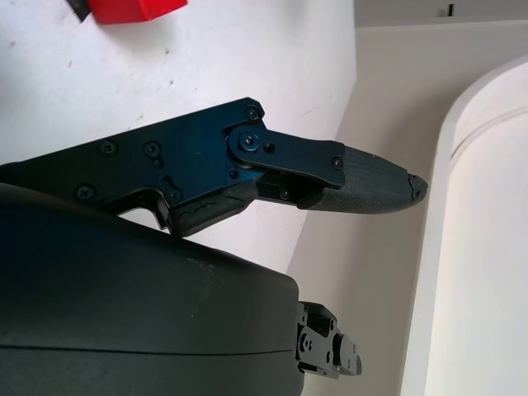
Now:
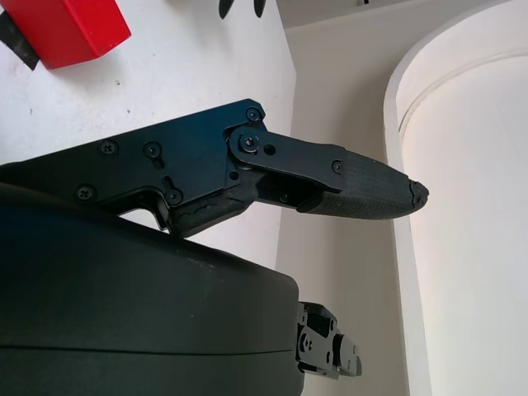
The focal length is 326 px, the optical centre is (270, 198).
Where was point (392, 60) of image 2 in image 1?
[462, 81]
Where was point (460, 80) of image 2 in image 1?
out of view
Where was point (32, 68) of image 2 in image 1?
[81, 20]
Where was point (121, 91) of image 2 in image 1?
[168, 60]
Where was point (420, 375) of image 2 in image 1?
out of view
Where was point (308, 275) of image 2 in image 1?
[320, 284]
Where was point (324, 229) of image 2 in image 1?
[347, 241]
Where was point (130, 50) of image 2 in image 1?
[187, 19]
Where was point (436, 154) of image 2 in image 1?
[486, 192]
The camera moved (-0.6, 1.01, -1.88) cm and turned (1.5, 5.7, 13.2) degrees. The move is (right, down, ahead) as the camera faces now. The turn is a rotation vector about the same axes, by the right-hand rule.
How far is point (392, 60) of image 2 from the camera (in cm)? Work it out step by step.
Same point in image 1: (462, 81)
Lens distortion: small
Without the rotation = (462, 81) rotated by (-1.5, -5.7, -13.2) degrees = (391, 61)
Disparity in x = 391 − 392 = -1 px, too small to triangulate
Depth ≈ 108.3 cm
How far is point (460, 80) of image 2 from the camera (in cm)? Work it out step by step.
Same point in image 1: out of view, so can't triangulate
Depth ≈ 97.6 cm
